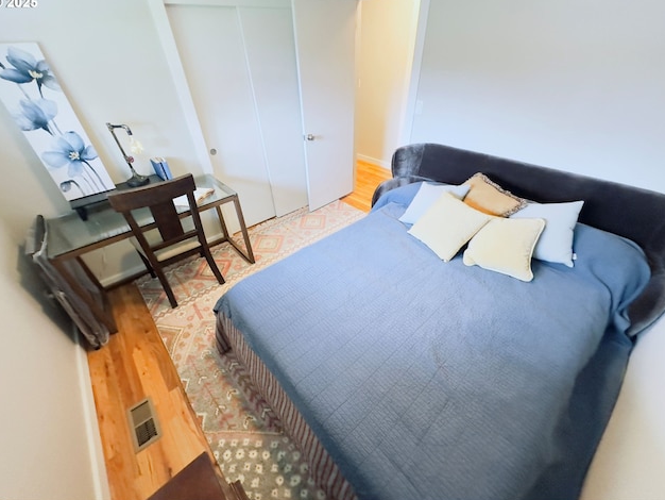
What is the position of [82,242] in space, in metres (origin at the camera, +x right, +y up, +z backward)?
(-1.51, 0.05, -1.54)

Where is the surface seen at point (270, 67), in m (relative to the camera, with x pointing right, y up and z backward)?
(-0.54, 1.59, -2.24)

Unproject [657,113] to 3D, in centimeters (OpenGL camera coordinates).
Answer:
(163, 69, -132)

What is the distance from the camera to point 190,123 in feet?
6.69

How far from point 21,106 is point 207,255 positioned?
1.30m

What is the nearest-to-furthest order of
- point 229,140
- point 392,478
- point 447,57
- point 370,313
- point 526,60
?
1. point 392,478
2. point 370,313
3. point 526,60
4. point 447,57
5. point 229,140

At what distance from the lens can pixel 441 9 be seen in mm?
1818

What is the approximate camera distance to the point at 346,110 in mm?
2816

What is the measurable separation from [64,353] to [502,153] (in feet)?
10.1

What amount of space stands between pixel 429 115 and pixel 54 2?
2489mm

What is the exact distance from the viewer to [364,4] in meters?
3.28

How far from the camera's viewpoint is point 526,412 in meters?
0.92

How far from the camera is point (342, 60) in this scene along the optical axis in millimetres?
2534

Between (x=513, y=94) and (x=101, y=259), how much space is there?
3262 millimetres

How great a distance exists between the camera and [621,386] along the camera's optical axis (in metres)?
1.24

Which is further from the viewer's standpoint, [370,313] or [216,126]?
[216,126]

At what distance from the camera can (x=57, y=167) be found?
5.37 ft

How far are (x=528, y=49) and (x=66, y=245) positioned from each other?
301 cm

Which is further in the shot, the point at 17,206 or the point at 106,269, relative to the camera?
the point at 106,269

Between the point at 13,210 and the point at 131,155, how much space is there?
0.75 m

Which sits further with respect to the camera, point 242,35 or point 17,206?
point 242,35

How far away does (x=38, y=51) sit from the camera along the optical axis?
1425 millimetres

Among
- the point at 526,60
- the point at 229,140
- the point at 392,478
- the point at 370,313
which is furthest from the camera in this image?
the point at 229,140
